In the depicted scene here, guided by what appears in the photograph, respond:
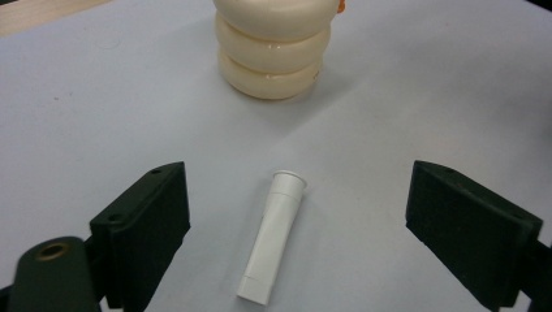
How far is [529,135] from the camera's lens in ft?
0.94

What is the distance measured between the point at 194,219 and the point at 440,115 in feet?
0.85

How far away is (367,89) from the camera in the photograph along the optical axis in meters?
0.30

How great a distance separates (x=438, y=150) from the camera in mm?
267

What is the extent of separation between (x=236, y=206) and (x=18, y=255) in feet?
0.48

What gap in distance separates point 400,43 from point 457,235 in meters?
0.33

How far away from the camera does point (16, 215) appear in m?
0.20

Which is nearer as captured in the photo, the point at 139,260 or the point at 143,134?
the point at 139,260

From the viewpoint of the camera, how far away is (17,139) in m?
0.23

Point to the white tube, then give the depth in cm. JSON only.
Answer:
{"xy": [274, 235], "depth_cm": 19.0}

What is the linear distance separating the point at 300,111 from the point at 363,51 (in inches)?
5.05

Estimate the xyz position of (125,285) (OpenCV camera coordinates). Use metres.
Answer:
(-0.035, 0.030, 0.065)

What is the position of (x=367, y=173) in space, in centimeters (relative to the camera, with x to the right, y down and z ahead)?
(8.0, 1.5, 24.6)

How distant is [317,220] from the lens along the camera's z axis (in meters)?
0.22

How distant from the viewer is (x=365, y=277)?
7.86 inches

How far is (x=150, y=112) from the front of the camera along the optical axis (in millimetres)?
258

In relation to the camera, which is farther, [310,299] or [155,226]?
[310,299]

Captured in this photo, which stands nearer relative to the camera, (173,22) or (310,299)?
(310,299)
